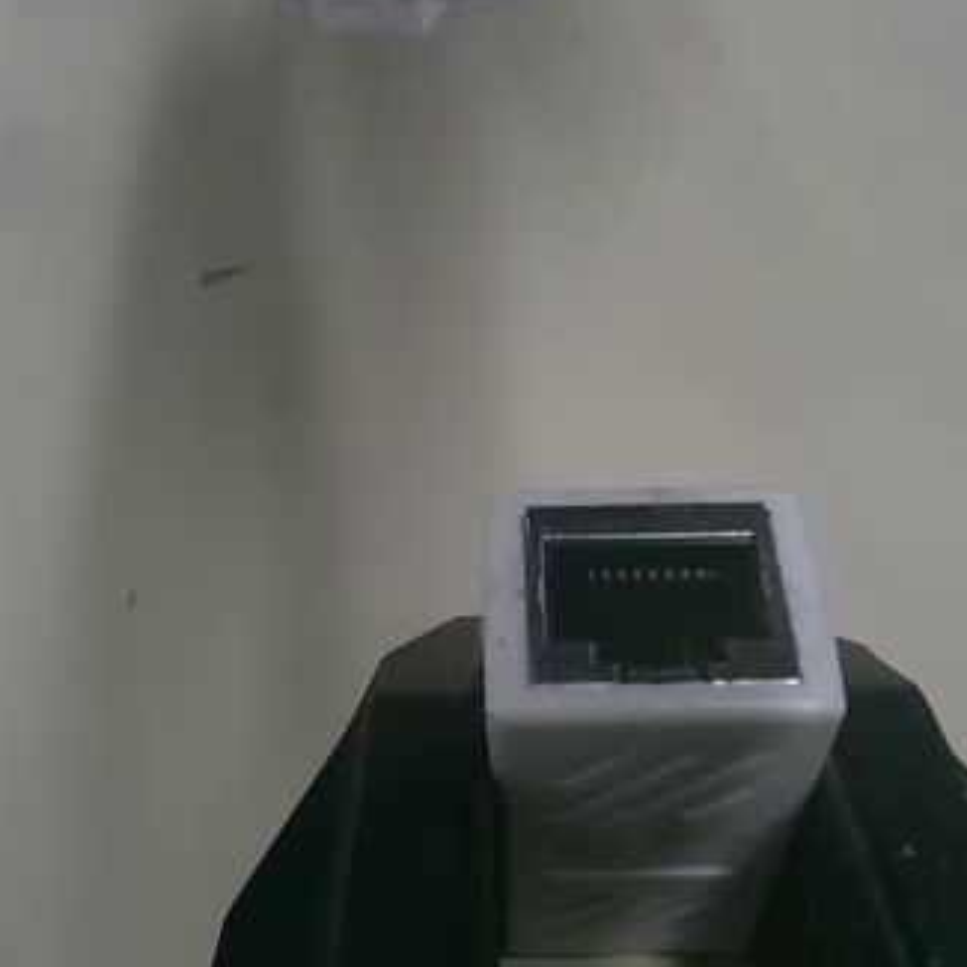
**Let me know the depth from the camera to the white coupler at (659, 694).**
The white coupler at (659, 694) sits about 68 mm away.

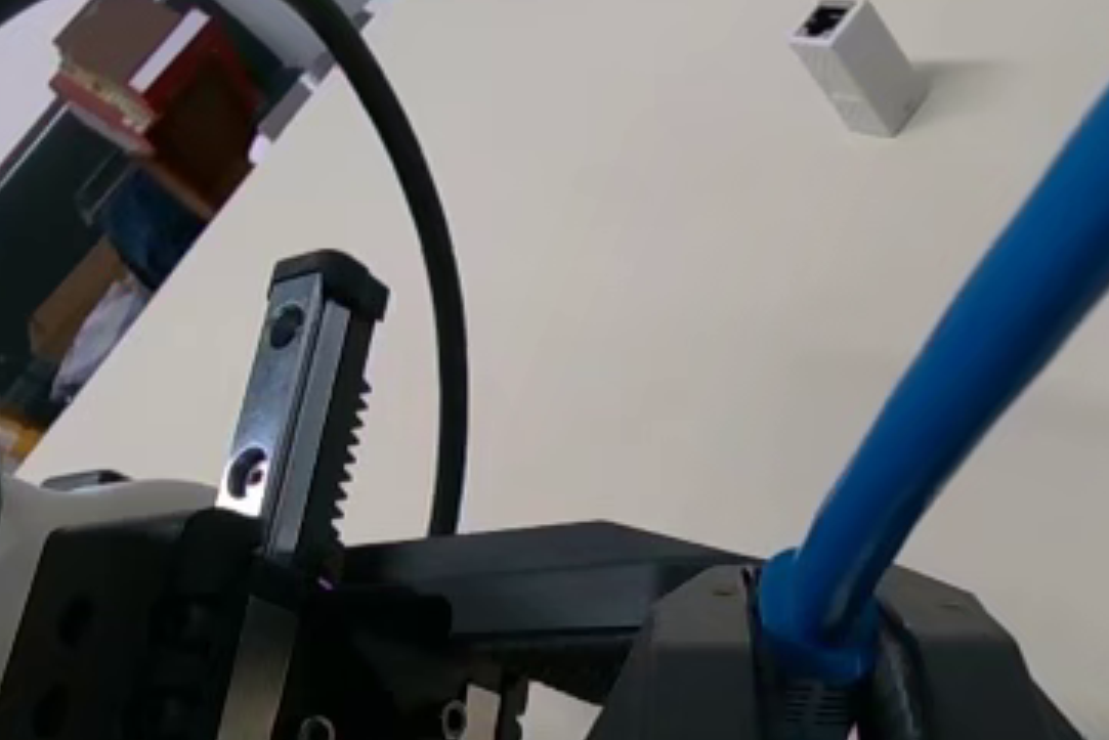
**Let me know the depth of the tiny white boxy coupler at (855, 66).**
The tiny white boxy coupler at (855, 66) sits about 310 mm away.

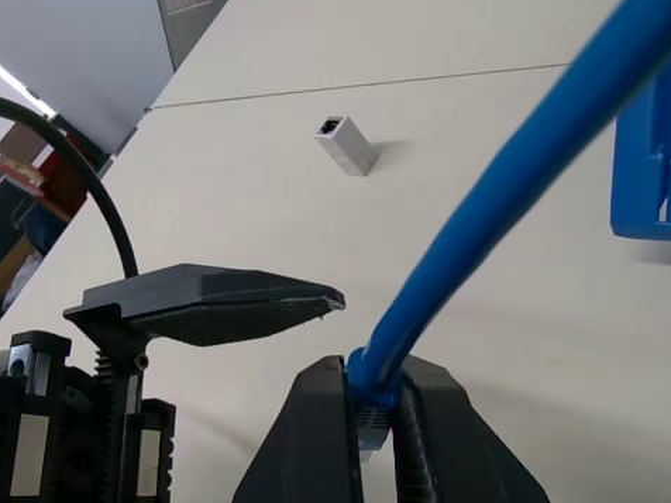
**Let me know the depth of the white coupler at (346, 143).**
The white coupler at (346, 143) sits about 314 mm away.

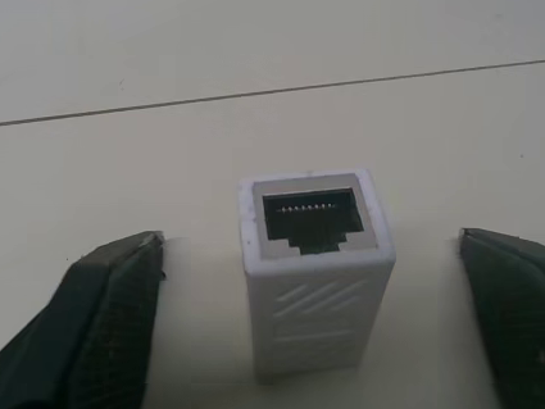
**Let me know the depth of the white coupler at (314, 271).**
The white coupler at (314, 271) sits about 75 mm away.

